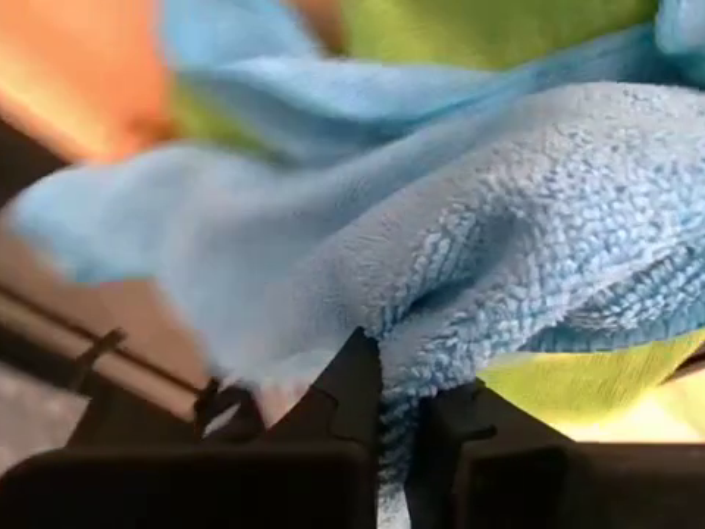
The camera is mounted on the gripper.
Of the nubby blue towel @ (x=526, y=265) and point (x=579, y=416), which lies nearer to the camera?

the nubby blue towel @ (x=526, y=265)

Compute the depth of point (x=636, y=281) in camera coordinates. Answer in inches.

~3.9 in

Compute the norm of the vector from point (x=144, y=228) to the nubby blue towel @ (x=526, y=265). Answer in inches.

~6.0 in

